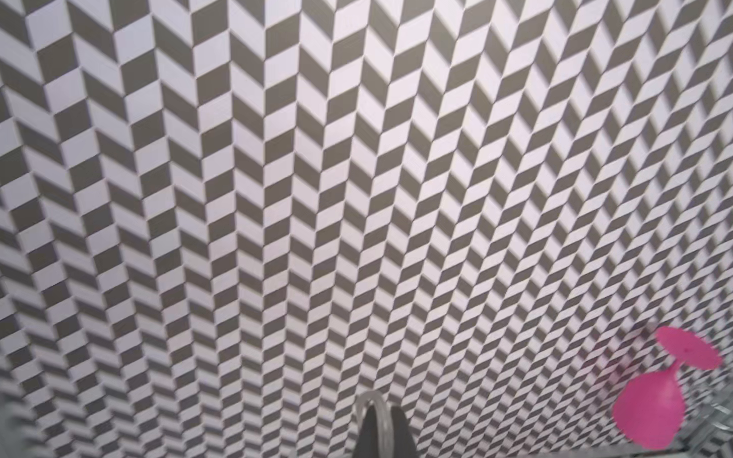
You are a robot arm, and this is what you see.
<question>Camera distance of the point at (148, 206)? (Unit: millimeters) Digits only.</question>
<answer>323</answer>
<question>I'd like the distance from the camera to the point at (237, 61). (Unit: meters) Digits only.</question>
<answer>0.272</answer>
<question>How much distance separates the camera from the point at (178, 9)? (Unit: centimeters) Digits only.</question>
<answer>24.7</answer>
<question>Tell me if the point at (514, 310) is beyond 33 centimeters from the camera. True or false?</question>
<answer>true</answer>
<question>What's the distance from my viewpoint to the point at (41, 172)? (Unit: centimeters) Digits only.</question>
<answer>29.2</answer>
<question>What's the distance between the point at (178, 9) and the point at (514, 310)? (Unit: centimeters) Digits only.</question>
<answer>48.6</answer>
